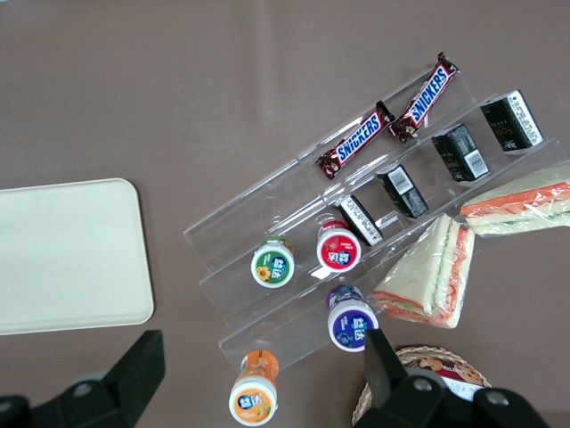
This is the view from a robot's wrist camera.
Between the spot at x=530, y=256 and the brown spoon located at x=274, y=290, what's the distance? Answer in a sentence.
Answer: I can't tell, because I don't see any brown spoon.
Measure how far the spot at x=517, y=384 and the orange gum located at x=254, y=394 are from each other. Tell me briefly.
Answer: Somewhere around 51.1 cm.
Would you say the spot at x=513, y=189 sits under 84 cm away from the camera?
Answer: yep
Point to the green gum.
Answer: x=273, y=264
